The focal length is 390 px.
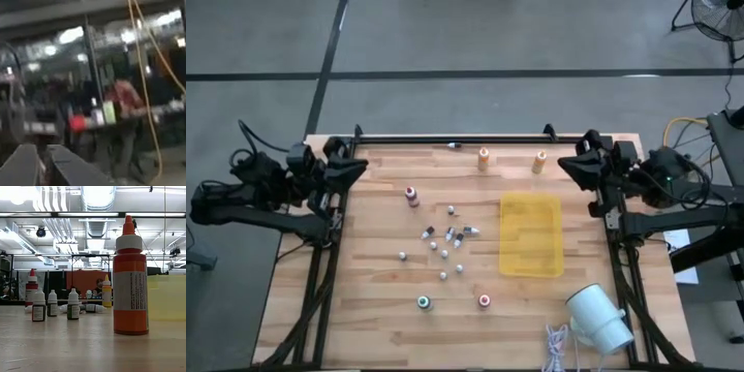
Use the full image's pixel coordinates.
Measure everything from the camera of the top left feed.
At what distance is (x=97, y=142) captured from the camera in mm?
4989

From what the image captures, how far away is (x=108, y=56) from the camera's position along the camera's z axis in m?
5.05

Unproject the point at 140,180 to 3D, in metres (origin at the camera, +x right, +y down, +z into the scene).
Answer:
(0.535, 1.039, 4.769)

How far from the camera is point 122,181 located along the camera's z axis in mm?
4758

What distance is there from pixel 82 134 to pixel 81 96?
502 mm

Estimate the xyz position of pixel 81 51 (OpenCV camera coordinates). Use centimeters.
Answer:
(-16.8, -52.4, 497.1)

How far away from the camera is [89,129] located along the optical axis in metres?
4.60

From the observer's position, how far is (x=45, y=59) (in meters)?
4.86

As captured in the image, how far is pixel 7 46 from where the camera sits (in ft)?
15.59

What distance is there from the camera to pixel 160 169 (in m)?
5.13

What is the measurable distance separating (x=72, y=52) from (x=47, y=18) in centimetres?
53.3

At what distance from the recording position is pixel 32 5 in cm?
481.3

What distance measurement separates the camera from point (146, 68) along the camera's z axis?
16.962ft

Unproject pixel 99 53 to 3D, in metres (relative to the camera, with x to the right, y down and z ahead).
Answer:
(0.053, -0.494, 5.024)
